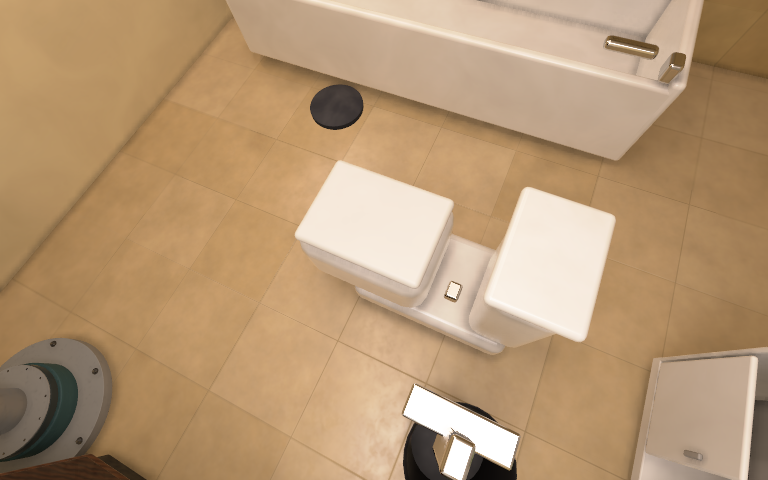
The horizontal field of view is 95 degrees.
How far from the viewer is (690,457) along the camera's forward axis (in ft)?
3.17

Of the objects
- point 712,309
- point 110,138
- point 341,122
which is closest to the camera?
point 341,122

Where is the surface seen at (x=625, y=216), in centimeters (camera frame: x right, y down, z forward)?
(110.2, -10.7, 160.9)

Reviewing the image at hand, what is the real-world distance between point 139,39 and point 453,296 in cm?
209.9

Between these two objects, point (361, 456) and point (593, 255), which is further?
point (361, 456)

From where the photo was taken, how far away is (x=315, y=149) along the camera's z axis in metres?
1.88

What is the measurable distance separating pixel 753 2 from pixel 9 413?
349.1 centimetres

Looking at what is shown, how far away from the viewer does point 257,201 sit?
5.840 ft

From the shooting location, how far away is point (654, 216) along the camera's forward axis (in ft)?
5.25

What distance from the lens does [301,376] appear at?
145.0cm

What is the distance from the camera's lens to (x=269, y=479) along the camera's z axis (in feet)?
4.33

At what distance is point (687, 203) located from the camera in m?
1.61

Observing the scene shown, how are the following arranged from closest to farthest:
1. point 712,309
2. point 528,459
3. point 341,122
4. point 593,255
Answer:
1. point 341,122
2. point 593,255
3. point 528,459
4. point 712,309

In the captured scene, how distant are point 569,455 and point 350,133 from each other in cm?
171.7

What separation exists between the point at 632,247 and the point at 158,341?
212.4 centimetres

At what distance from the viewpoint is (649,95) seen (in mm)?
1313

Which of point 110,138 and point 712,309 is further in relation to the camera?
point 110,138

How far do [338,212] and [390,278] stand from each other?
0.29m

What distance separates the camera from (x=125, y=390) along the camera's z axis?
1.48 meters

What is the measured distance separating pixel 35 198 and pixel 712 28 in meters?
3.40

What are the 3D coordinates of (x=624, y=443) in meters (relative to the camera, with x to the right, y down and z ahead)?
(0.875, 0.740, 1.283)

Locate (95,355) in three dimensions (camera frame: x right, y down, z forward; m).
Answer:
(-1.227, 0.491, 1.500)

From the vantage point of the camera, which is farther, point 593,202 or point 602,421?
point 593,202
